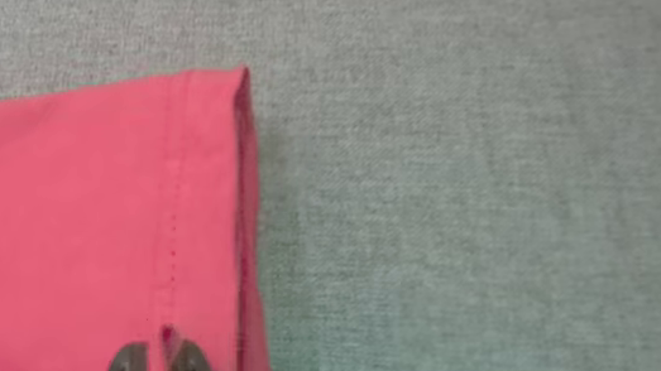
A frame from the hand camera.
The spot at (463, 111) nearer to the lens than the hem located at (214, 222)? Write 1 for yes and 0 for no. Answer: 0
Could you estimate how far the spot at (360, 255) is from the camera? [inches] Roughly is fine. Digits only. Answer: 6
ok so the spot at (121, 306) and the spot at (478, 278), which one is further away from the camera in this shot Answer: spot at (478, 278)
